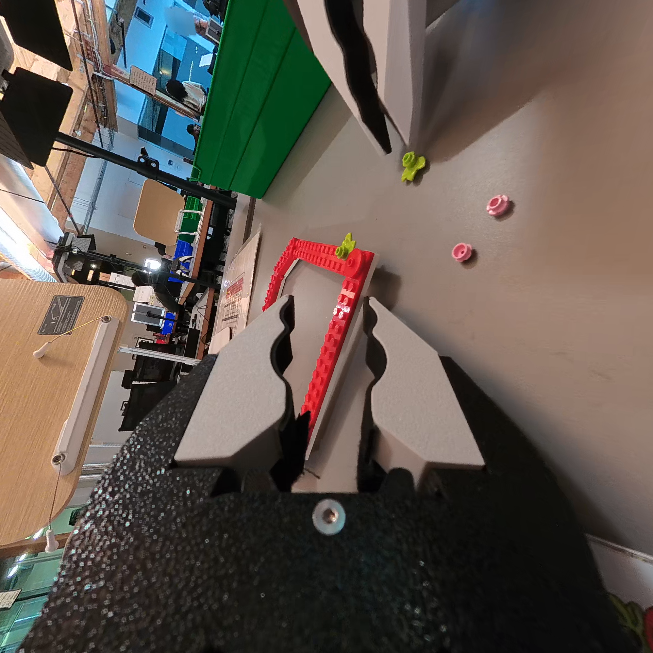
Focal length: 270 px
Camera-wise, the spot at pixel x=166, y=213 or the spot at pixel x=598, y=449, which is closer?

the spot at pixel x=598, y=449

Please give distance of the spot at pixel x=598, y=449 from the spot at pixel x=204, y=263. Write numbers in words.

one thousand nine hundred six millimetres

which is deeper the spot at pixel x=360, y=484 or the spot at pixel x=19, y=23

the spot at pixel x=19, y=23

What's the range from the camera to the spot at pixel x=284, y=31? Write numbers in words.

two hundred thirty-four millimetres

